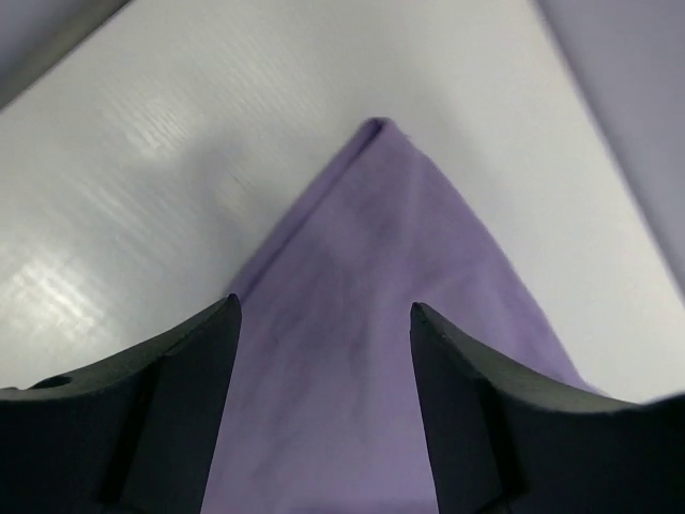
**depth of the spot at <335, 206>
I need it in centimeters.**
approx. 23.5cm

**depth of the spot at <244, 416>
I need it in centimeters.**
approx. 23.9cm

**depth of the spot at <200, 426>
I need it in centimeters.**
approx. 11.0cm

**depth of the spot at <512, 58>
I need it in centimeters.**
approx. 25.5cm

